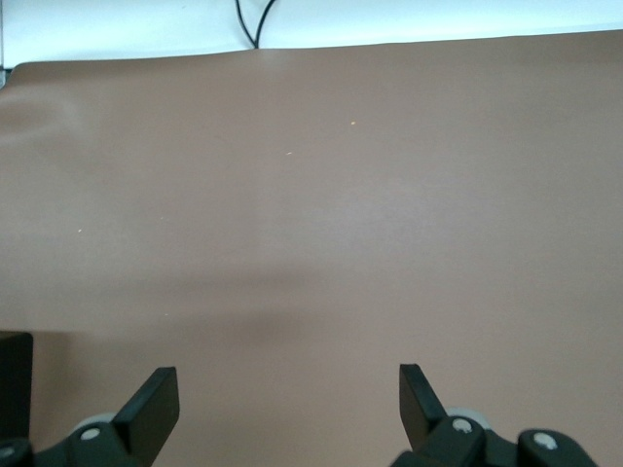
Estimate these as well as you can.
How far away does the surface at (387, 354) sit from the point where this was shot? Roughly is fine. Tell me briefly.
Roughly 23 inches.
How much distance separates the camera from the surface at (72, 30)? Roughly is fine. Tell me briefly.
24 inches.
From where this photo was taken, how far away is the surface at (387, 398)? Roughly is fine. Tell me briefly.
Close to 23 inches.
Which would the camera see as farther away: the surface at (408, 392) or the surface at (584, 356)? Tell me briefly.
The surface at (584, 356), it's more distant.
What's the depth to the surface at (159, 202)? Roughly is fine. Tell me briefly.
24 inches or so.
